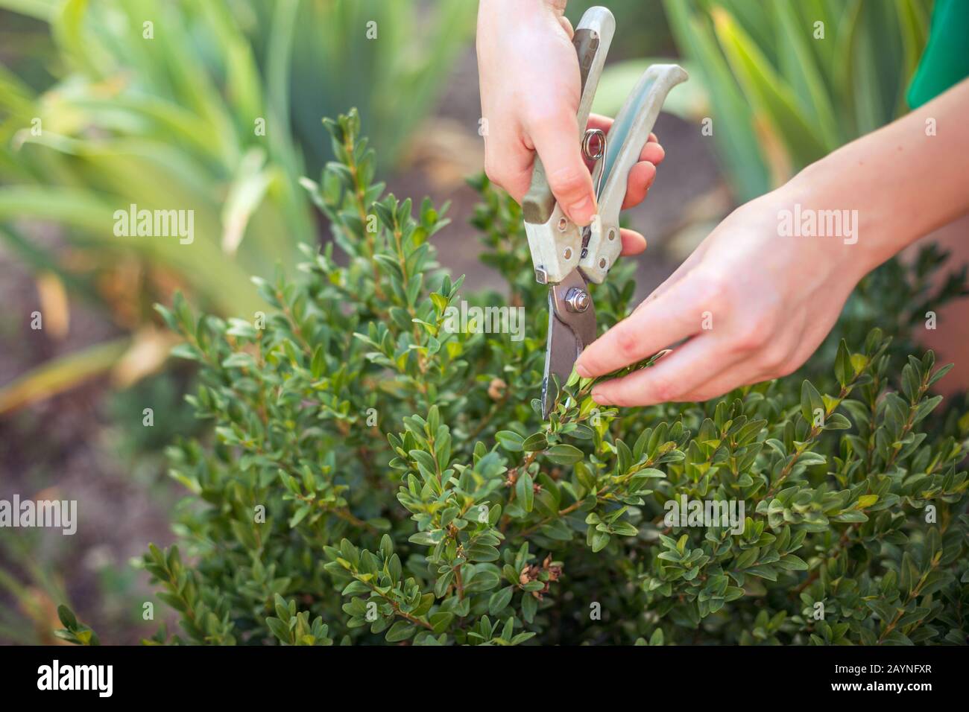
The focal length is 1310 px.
Kindly provide the distance between the pruning shears at (x=609, y=178) and the metal blade at (x=565, y=334).
[1] 0.042 meters [2] 0.076 meters
2

Depth estimate for the shear spring, please.
[1] 1.051 meters [2] 0.626 meters
2

Estimate, in the real 3D scene, the distance from the spot at (x=671, y=319) to the shear spring at (x=595, y=154).
[1] 0.104 meters [2] 0.170 meters [3] 0.064 meters [4] 0.039 meters
1

Find the distance between the spot at (x=239, y=383) and the spot at (x=703, y=476).
[1] 0.158 meters [2] 0.246 meters [3] 0.101 meters [4] 0.385 meters
2

Checking: how far is the pruning shears from my camera right now?
[1] 0.880 meters [2] 0.309 meters [3] 0.438 meters [4] 0.621 meters
4

For this image, determine the depth of the metal blade at (x=565, y=334).
[1] 0.630 meters [2] 1.266 meters
1

What distance is the spot at (x=671, y=319) from the camera at?
[1] 0.992 meters [2] 0.566 meters [3] 0.323 meters [4] 1.740 meters
2

I'd like the distance from the camera to the spot at (x=239, y=383).
[1] 0.342 meters [2] 0.170 meters [3] 0.691 meters
3

